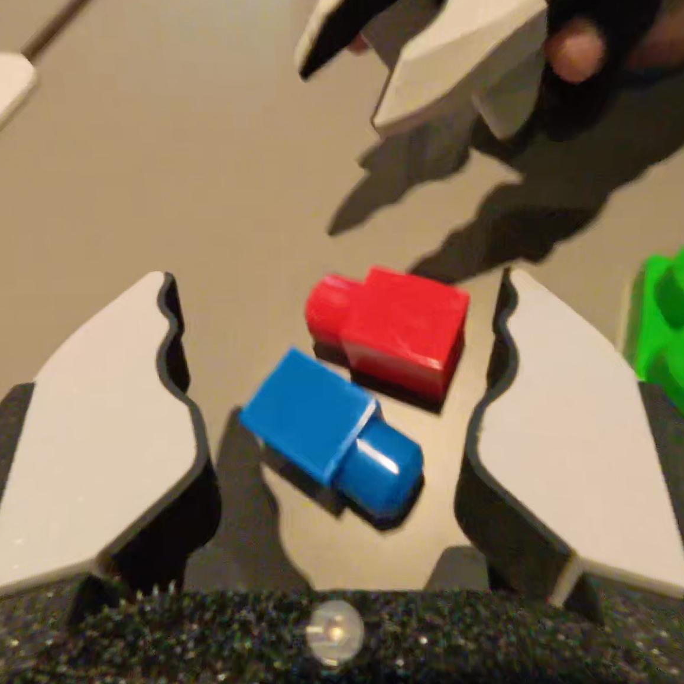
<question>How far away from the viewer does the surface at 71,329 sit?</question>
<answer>0.22 m.</answer>
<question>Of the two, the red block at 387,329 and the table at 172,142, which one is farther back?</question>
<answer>The table.</answer>
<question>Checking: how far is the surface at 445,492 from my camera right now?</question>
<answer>0.17 m.</answer>
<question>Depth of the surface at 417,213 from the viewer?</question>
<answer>0.22 m.</answer>
